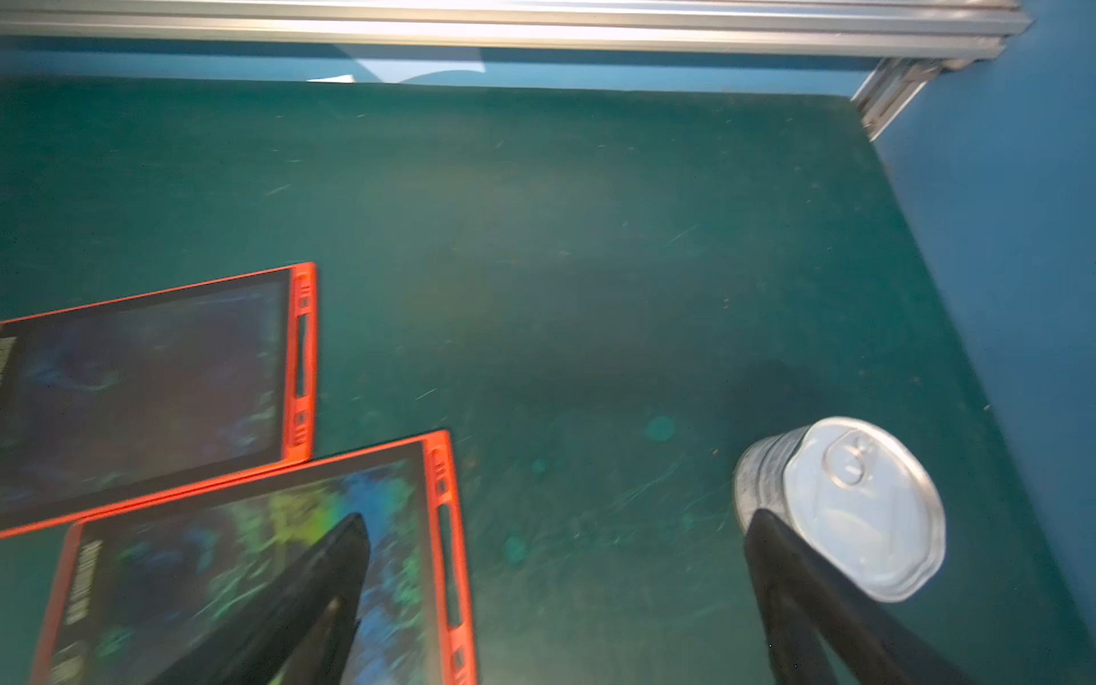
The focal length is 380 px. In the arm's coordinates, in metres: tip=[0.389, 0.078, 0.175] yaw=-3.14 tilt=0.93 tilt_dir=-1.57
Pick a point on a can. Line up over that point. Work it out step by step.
Can: at (859, 504)
Where the gripper would land: (547, 534)
Error right in the picture ≈ 0.158 m
Error up in the picture ≈ 0.015 m
Picture right, in the arm's axes = (cos(yaw), sin(yaw)) = (cos(-3.14), sin(-3.14)) = (-1.000, -0.002)
Picture up, in the arm's axes = (-sin(yaw), cos(yaw)) = (0.002, -1.000)
Move = error right × picture right + error up × picture up = 0.158 × (-1.000, -0.002) + 0.015 × (0.002, -1.000) = (-0.158, -0.015) m
New position = tip + move = (0.389, 0.078) + (-0.158, -0.015) = (0.231, 0.063) m
Distance to move = √((-0.158)² + (-0.015)²) = 0.159 m
Lined up already (within 0.02 m)? 0.159 ≥ 0.02, so no
